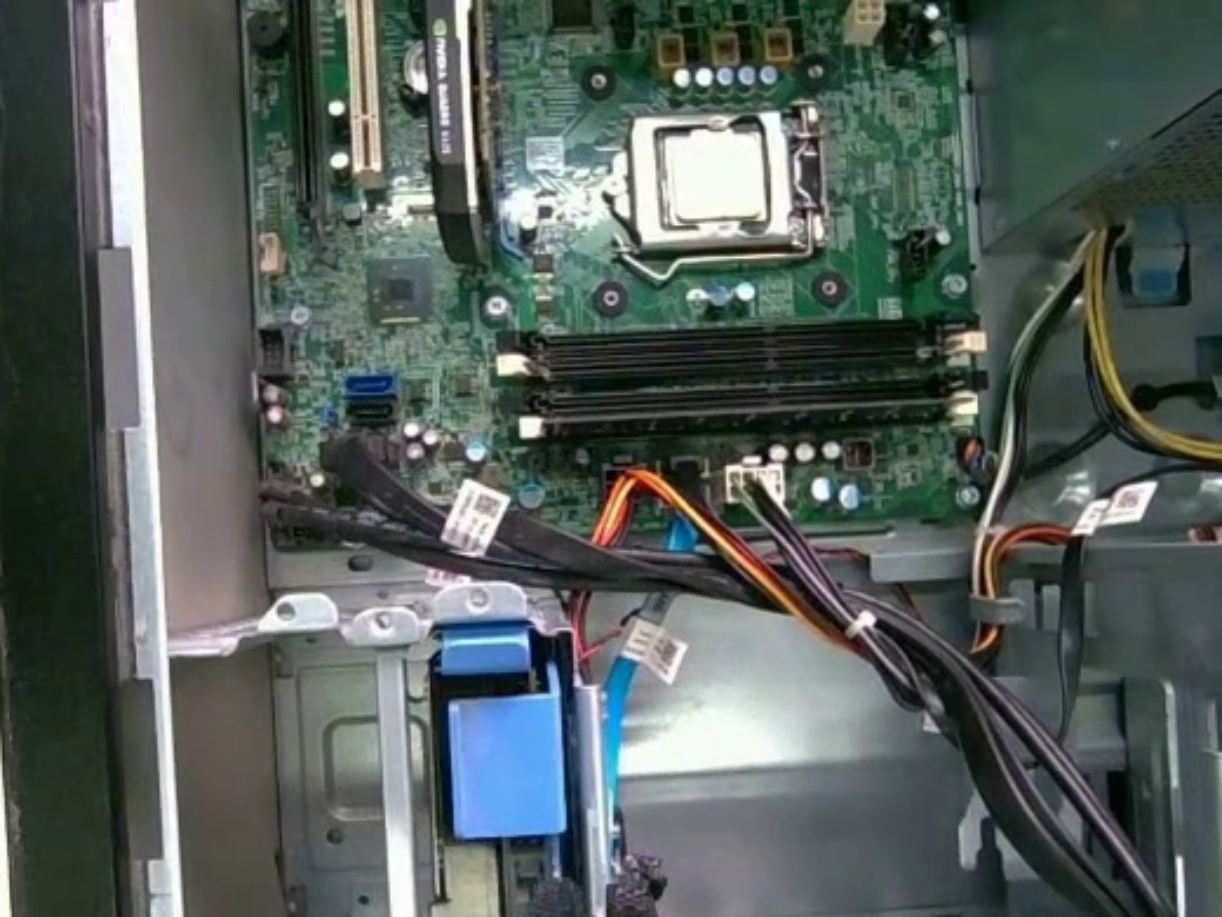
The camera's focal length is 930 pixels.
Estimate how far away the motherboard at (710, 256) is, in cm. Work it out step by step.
Actual span ≈ 24.3 cm
Edges: (259, 256), (969, 256)
Apparent span = 969 - 259 = 710 px
Depth = focal length × actual span / apparent span = 930 × 24.3 / 710 = 31.8 cm
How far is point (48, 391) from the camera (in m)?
0.157
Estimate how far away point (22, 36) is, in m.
0.158
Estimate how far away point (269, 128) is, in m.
0.317
